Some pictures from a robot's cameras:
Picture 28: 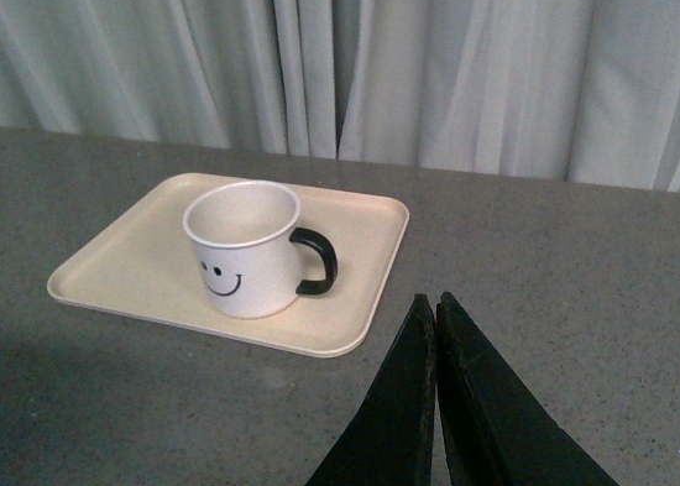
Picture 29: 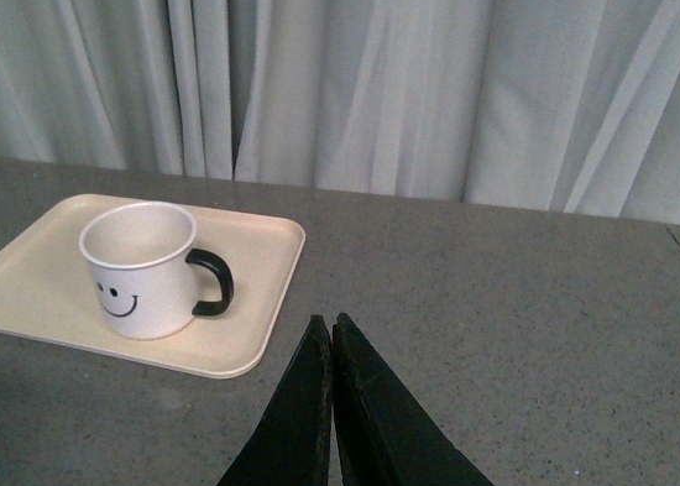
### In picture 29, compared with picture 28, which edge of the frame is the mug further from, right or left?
Right

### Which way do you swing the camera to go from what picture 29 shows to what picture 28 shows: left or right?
Left

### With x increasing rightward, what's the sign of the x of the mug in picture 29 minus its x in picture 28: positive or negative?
Negative

